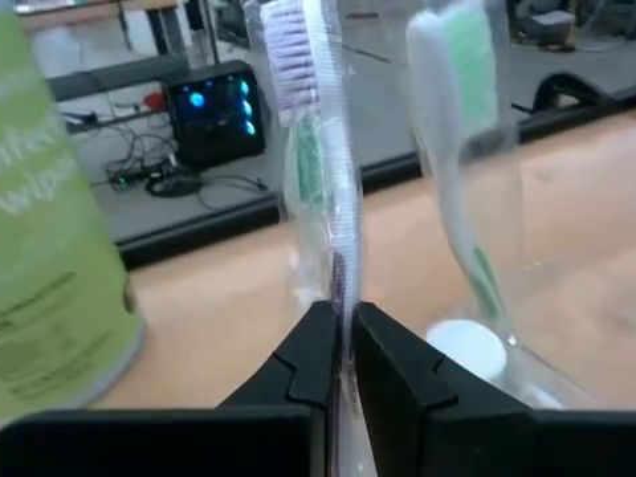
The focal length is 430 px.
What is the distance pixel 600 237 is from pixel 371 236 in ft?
0.532

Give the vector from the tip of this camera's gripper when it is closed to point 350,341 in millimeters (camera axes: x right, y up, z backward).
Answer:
(1, -4, 7)

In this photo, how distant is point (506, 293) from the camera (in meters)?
0.273

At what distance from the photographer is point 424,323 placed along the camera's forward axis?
256 millimetres

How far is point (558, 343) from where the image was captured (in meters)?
0.238

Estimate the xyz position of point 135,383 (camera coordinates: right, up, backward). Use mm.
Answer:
(-101, -80, -232)

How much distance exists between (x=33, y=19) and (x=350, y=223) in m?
2.519

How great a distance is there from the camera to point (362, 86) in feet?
10.698

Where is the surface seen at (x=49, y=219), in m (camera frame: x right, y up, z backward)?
(-0.115, 0.008, -0.179)

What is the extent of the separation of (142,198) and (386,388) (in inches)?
91.62

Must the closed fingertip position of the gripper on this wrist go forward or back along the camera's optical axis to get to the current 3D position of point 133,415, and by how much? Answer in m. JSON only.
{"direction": "back", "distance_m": 0.074}

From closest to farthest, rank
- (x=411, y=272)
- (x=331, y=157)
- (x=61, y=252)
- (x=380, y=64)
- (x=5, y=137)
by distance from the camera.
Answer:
(x=331, y=157), (x=5, y=137), (x=61, y=252), (x=411, y=272), (x=380, y=64)

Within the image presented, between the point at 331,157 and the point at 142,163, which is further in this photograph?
the point at 142,163

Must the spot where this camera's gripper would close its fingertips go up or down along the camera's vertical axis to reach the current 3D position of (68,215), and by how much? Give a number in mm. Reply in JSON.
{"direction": "up", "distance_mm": 31}

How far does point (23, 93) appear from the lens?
0.162 metres

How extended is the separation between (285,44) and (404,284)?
20.3 cm

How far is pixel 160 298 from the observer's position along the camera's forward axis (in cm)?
28.8

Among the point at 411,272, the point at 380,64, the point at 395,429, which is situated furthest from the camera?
the point at 380,64

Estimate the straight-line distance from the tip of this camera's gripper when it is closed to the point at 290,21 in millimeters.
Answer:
77

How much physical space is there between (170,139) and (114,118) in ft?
1.160

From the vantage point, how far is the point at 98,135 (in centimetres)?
280.4

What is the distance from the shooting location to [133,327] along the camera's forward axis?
0.796 feet

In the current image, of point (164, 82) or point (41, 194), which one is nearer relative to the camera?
point (41, 194)

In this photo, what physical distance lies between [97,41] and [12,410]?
278.1 centimetres

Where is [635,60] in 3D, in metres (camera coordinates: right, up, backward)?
(2.343, 1.317, -3.238)

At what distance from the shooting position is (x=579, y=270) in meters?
0.284
